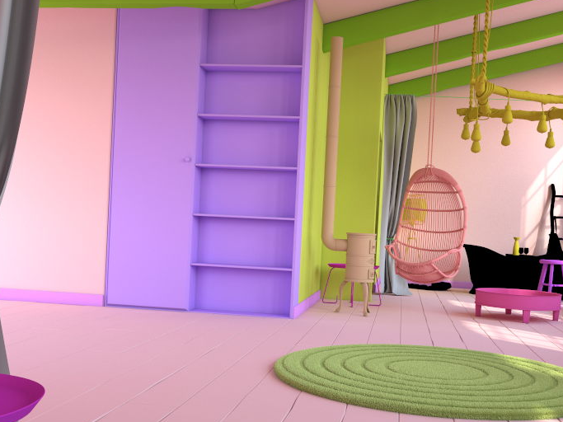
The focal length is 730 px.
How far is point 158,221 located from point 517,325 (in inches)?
143

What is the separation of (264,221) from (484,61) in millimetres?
2607

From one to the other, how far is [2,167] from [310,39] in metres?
5.03

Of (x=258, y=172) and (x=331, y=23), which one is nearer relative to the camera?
(x=258, y=172)

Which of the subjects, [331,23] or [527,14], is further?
[527,14]

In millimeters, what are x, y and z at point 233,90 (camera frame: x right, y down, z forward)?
(-462, -1166, 7137)

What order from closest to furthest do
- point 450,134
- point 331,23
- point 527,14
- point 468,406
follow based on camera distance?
point 468,406
point 331,23
point 527,14
point 450,134

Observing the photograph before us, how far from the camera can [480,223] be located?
38.6 ft

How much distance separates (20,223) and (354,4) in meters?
4.01

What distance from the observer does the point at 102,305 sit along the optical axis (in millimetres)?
7029

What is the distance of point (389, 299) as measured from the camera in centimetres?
919

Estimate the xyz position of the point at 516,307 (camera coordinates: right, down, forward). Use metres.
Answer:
(2.37, 0.97, 7.31)

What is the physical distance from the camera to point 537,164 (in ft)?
38.3

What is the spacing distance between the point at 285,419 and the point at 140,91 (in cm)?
455

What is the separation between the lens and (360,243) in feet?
24.0

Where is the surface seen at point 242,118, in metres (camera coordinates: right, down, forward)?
(-0.37, -0.88, 6.97)

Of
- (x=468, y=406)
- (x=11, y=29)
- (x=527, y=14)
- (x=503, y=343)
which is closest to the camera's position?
(x=11, y=29)

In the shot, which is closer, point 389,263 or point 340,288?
point 340,288

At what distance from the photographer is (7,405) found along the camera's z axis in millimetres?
1586

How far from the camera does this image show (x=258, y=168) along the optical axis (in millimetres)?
6903

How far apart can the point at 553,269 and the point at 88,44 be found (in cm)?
700

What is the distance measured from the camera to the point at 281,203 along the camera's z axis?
7.03 meters

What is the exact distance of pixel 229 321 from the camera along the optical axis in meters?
6.35
